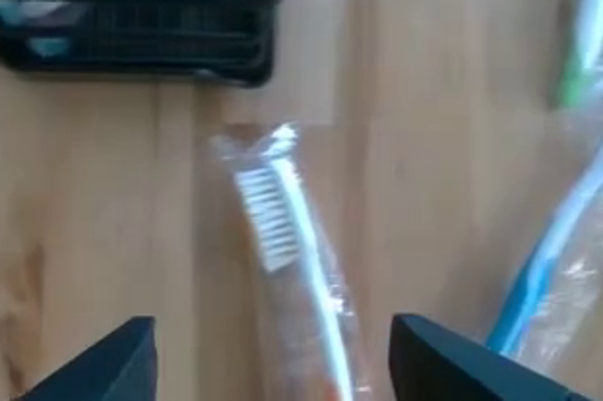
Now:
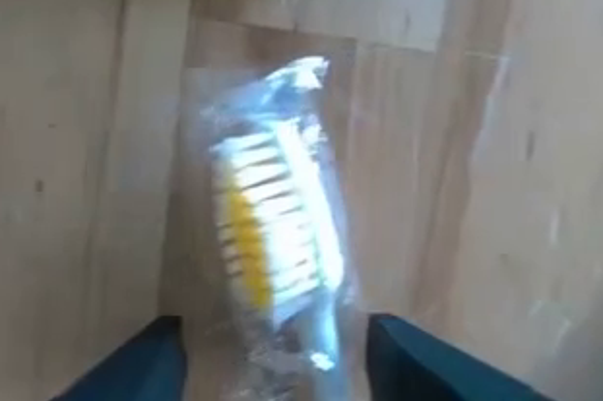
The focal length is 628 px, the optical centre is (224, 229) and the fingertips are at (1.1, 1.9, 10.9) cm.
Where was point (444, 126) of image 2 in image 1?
[346, 162]
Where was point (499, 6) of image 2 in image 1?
[365, 98]
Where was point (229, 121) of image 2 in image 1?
[239, 163]
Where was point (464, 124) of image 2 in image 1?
[357, 162]
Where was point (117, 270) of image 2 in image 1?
[170, 260]
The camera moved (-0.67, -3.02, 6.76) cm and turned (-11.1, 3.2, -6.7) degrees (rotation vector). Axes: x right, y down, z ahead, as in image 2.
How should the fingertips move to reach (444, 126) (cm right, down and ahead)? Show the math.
Same point in image 1: (346, 162)
Lens distortion: small
With the camera's turn undone = (346, 162) rotated by (11.1, -3.2, 6.7) degrees = (328, 50)
Shift in x = 328 − 444 = -116 px
Pixels from centre = 328 − 224 = 104 px
Depth = (focal length × move right − pixels from centre × move ahead) ÷ shift = (628 × (-0.67) − 104 × 6.76) ÷ (-116) = (-420.76 − 703.04) ÷ (-116) = -1123.8 ÷ (-116) = 9.7 cm
Right of the camera = (x − centre x) × depth ÷ focal length = (444 − 224) × 9.7 ÷ 628 = 3.4 cm
Down from the camera = (y − centre y) × depth ÷ focal length = (126 − 229) × 9.7 ÷ 628 = -1.6 cm
Offset = (right, down, depth) − fingertips = (3.4, -1.6, 9.7) − (1.1, 1.9, 10.9) = (2.3, -3.5, -1.2) cm
Between the fingers? no
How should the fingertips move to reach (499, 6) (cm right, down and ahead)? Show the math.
Same point in image 1: (365, 98)
Lens distortion: small
With the camera's turn undone = (365, 98) rotated by (11.1, -3.2, 6.7) degrees = (358, -17)
Shift in x = 358 − 499 = -141 px
Pixels from centre = 358 − 224 = 134 px
Depth = (focal length × move right − pixels from centre × move ahead) ÷ shift = (628 × (-0.67) − 134 × 6.76) ÷ (-141) = (-420.76 − 905.84) ÷ (-141) = -1326.6 ÷ (-141) = 9.4 cm
Right of the camera = (x − centre x) × depth ÷ focal length = (499 − 224) × 9.4 ÷ 628 = 4.1 cm
Down from the camera = (y − centre y) × depth ÷ focal length = (6 − 229) × 9.4 ÷ 628 = -3.3 cm
Offset = (right, down, depth) − fingertips = (4.1, -3.3, 9.4) − (1.1, 1.9, 10.9) = (3.0, -5.2, -1.5) cm
Between the fingers? no
